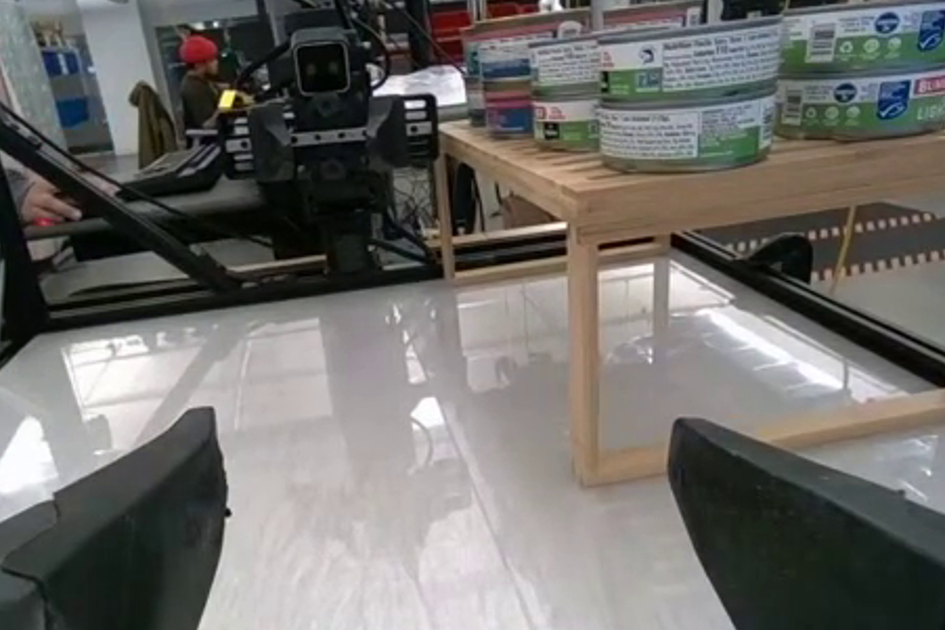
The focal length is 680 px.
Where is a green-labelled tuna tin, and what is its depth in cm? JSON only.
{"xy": [904, 32], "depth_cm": 35.4}
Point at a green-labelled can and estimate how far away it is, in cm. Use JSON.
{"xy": [568, 109], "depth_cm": 43.1}
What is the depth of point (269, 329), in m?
0.61
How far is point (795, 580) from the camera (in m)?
0.08
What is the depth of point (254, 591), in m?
0.31
